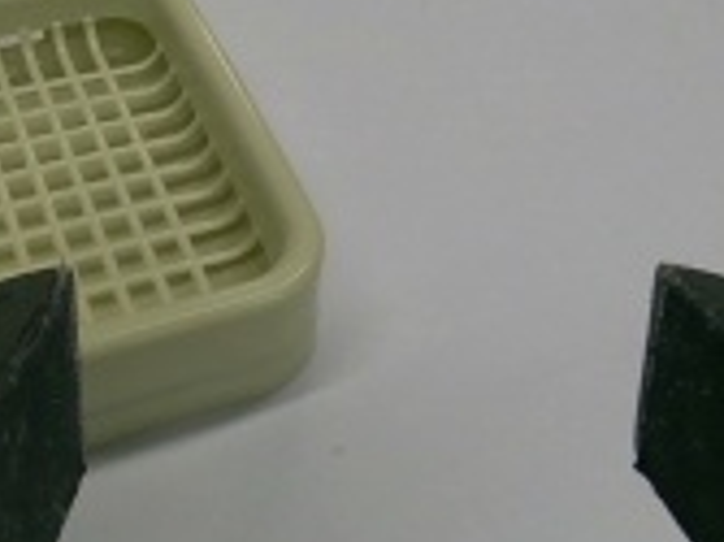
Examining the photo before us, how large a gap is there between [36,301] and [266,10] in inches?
8.74

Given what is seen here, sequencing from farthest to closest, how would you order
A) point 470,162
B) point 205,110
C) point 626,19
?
point 626,19 > point 470,162 > point 205,110

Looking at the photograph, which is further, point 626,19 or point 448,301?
point 626,19

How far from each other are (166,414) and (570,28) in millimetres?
193

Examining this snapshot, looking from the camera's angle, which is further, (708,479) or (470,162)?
(470,162)

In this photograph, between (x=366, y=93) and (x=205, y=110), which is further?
(x=366, y=93)

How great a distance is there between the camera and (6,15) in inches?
9.30

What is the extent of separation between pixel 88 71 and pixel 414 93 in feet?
0.31

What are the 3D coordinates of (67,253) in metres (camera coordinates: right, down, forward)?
(-0.066, -0.004, 0.203)

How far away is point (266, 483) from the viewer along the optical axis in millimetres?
193

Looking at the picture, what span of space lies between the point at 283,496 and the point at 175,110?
10.1 centimetres

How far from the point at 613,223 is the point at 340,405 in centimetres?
9.6

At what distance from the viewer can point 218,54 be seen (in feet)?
0.75

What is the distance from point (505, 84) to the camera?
28.8 centimetres

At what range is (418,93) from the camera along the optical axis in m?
0.28

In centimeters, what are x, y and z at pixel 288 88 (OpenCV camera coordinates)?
(-2.2, -5.3, 27.3)

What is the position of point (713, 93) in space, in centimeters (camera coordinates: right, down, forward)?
(10.6, -5.4, 30.1)

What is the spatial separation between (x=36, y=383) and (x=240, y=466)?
116mm

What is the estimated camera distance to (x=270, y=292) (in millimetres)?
186

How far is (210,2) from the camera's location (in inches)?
11.57

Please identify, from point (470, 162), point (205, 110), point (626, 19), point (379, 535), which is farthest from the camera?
point (626, 19)

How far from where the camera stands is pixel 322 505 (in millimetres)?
192

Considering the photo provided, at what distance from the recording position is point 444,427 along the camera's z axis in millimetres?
209
